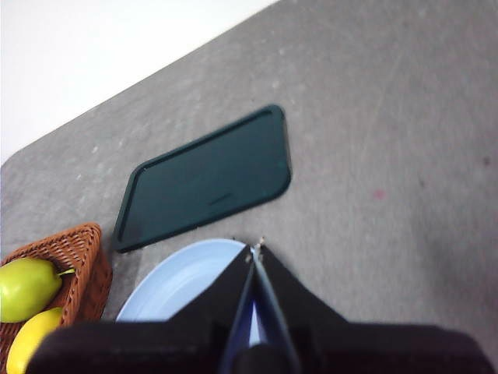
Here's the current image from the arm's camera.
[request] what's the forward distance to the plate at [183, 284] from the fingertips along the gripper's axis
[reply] 21.6 centimeters.
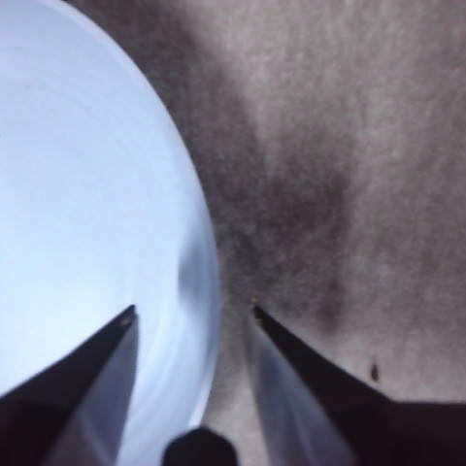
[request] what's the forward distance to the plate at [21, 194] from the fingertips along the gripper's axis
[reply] 5.5 centimeters.
